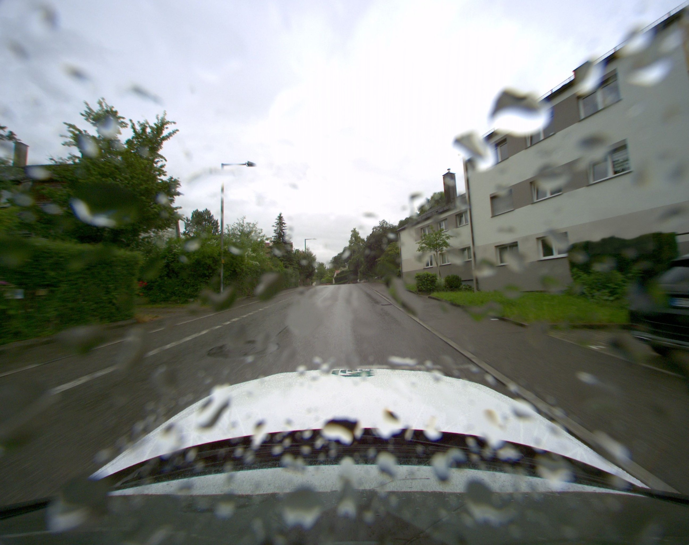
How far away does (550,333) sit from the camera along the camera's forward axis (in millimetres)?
5508

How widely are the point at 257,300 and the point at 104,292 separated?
874 cm

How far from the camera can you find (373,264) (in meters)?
44.0

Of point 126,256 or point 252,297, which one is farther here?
point 252,297

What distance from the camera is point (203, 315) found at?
10.2 metres

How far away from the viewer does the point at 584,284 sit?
26.9ft

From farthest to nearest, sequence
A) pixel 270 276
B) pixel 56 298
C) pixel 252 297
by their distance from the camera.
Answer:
pixel 270 276 → pixel 252 297 → pixel 56 298

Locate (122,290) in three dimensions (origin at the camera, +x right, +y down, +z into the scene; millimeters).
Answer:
(-6937, 591, 7880)

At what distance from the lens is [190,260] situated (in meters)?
13.4

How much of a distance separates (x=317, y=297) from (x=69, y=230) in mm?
13256

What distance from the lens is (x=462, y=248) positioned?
66.9ft

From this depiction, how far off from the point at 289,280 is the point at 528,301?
2547cm

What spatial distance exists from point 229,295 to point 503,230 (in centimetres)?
1574

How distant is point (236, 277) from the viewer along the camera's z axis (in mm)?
16065

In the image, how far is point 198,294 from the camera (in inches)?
545

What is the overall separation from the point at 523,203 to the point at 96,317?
1726 cm

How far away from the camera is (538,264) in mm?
12167

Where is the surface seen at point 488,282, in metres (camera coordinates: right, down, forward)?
(7.87, 0.65, 14.55)

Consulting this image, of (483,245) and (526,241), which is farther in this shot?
(483,245)

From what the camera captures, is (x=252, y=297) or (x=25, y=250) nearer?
(x=25, y=250)

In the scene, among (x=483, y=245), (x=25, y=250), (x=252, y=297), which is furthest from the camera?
(x=252, y=297)

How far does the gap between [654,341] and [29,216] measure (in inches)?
968

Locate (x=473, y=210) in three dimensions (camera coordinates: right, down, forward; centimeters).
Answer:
(743, -357, 1543)
